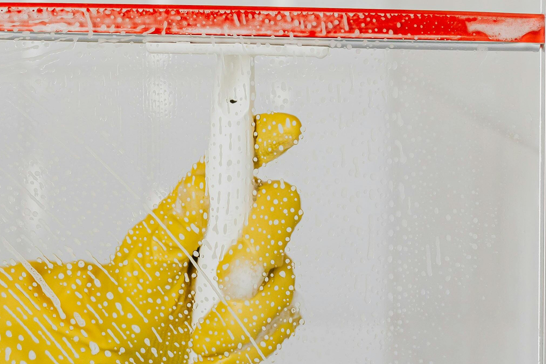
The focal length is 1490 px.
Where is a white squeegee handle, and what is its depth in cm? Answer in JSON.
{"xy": [225, 173], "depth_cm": 74.0}
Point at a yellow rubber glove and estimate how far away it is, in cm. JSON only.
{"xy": [135, 305], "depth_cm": 74.4}
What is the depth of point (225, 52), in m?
0.74
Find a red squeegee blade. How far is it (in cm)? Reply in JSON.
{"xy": [248, 22], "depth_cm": 73.2}
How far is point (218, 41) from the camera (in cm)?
73.4
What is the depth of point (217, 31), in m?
0.73
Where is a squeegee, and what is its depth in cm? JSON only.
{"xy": [239, 71], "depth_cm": 73.8}
